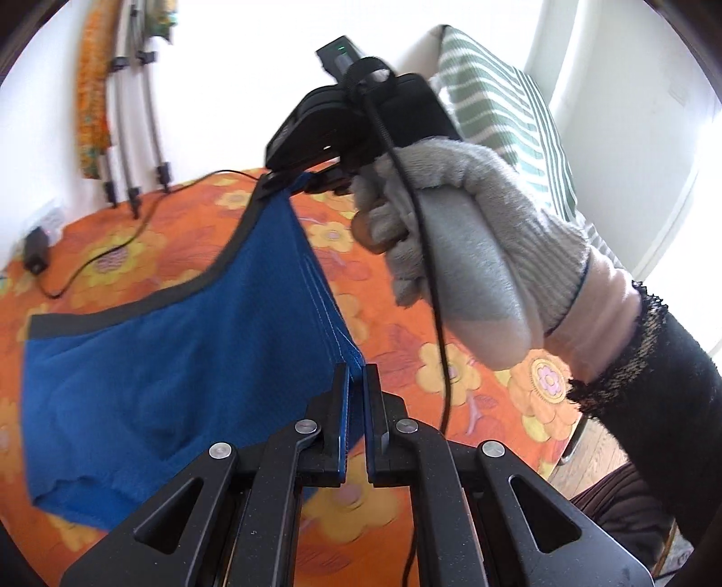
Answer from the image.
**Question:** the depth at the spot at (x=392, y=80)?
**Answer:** 11.5 cm

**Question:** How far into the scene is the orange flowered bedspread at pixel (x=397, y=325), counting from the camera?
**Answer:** 27.7 cm

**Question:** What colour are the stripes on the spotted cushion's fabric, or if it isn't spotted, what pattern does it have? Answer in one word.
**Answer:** Striped

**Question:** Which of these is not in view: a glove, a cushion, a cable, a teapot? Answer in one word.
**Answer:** Teapot

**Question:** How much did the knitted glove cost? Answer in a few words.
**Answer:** Can't tell from the photo

